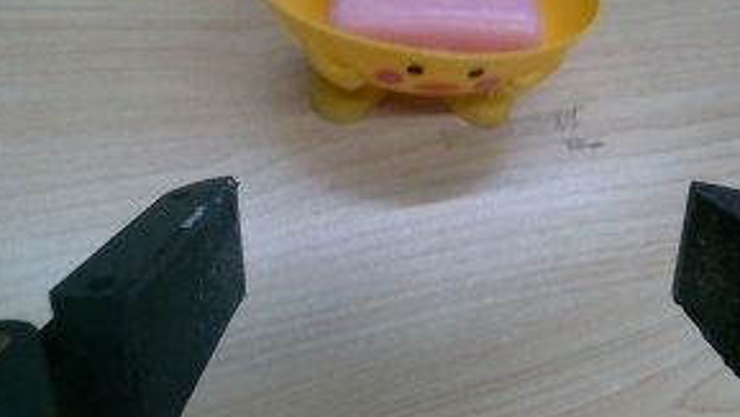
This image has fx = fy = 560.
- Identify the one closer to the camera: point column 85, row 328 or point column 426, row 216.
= point column 85, row 328
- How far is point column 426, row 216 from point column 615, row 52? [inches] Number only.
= 5.5
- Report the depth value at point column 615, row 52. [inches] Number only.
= 10.5
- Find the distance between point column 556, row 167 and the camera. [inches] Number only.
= 9.1
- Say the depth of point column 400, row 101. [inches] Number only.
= 9.3
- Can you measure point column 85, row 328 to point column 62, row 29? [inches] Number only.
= 8.3
